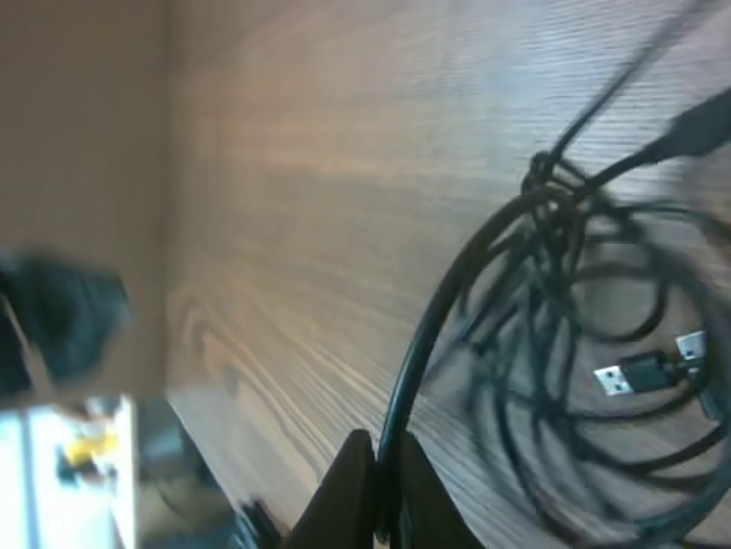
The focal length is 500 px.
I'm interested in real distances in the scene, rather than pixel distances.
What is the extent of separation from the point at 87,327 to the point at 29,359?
0.049 metres

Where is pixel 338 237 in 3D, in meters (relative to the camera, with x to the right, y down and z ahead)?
(-0.019, -0.027, 0.362)

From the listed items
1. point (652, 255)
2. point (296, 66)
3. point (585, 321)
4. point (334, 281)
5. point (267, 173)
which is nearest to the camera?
point (652, 255)

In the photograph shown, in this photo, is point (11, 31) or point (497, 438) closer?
point (497, 438)

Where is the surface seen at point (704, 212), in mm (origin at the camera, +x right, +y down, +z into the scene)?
(116, -21, 163)

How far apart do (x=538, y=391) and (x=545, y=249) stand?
65 millimetres

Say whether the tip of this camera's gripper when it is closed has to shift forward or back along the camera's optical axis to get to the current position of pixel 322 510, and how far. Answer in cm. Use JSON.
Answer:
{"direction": "back", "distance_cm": 3.2}

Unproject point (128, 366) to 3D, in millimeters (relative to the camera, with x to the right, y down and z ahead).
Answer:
(-382, 149, 812)

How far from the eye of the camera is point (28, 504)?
2.168 metres

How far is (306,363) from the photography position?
416mm

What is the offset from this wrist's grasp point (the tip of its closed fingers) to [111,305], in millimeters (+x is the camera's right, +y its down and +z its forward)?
(-102, -22, 100)

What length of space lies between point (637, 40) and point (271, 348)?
0.386 meters

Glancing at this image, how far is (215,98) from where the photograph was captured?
562 millimetres

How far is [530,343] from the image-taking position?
0.735ft

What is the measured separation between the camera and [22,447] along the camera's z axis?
2.112 m

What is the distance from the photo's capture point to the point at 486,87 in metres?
0.239

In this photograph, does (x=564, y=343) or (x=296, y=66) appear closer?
(x=564, y=343)

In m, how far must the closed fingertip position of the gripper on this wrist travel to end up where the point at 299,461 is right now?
0.374

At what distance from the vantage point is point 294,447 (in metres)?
0.447

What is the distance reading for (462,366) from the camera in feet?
0.857

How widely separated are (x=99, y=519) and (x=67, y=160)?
225.0 cm

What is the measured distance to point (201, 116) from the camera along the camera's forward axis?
60.7 centimetres

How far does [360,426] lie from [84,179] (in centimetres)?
58.5

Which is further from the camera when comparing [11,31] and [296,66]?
[11,31]

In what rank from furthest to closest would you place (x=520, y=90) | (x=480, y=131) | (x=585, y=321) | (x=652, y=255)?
1. (x=480, y=131)
2. (x=520, y=90)
3. (x=585, y=321)
4. (x=652, y=255)

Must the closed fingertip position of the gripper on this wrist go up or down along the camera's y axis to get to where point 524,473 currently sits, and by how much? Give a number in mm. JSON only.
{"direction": "down", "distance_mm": 60}

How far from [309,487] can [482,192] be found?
0.306 metres
